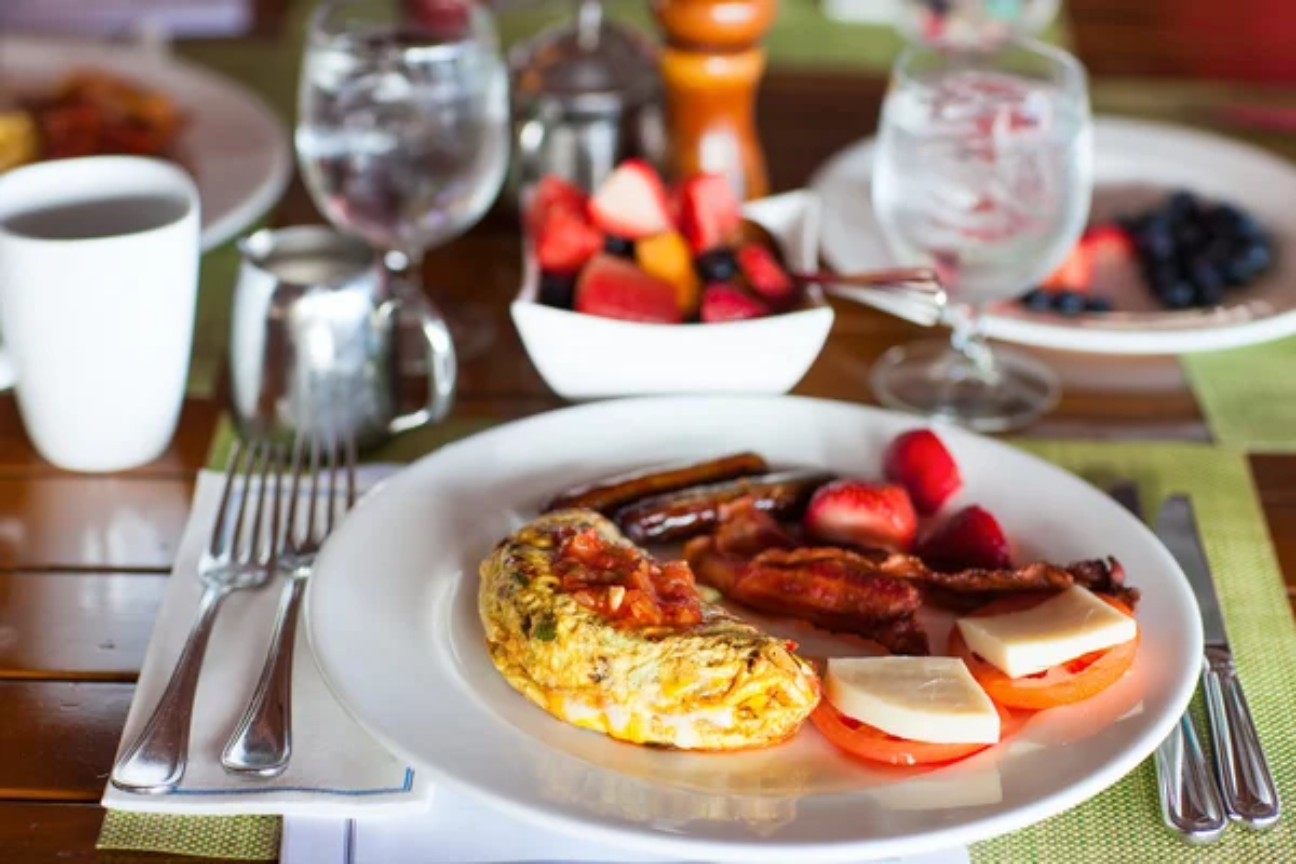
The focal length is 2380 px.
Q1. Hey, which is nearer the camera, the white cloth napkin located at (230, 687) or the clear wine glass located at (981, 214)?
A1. The white cloth napkin

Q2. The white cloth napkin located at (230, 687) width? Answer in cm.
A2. About 9.2 cm

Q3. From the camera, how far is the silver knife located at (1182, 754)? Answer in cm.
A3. About 76.7 cm

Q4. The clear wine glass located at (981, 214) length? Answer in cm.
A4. About 15.3 cm

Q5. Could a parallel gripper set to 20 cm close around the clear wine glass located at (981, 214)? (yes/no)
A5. Yes

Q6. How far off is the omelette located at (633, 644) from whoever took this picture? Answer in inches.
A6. About 28.9 in

